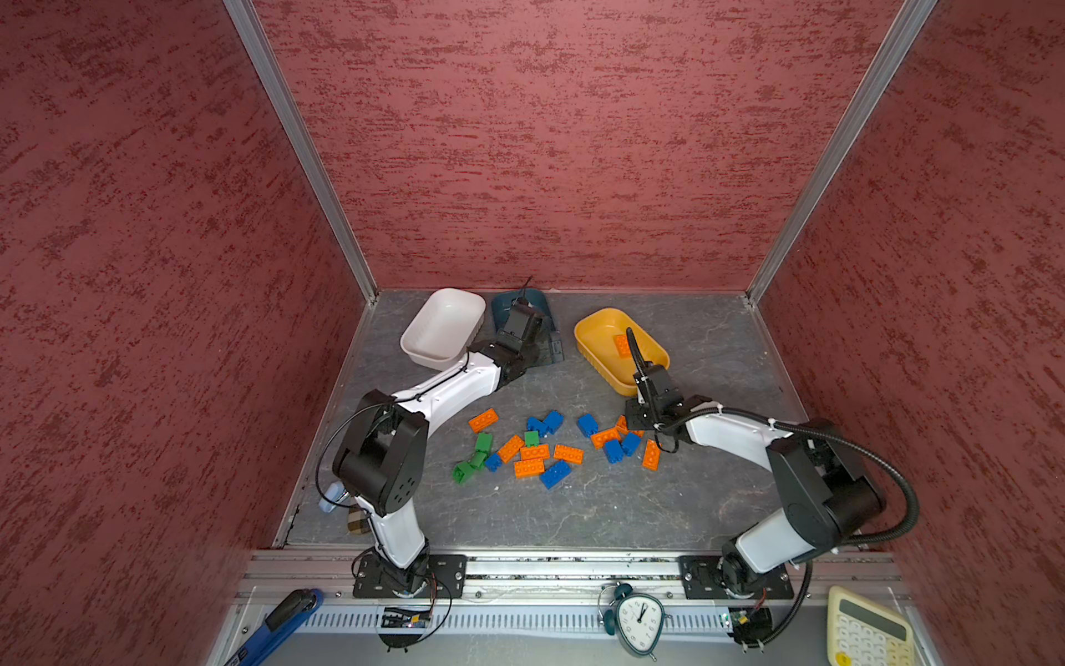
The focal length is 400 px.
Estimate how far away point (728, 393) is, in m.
1.019
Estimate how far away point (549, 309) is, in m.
1.104
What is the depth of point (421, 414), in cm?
49.9
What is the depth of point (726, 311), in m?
1.196
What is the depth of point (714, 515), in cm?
83.4
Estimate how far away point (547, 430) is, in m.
0.941
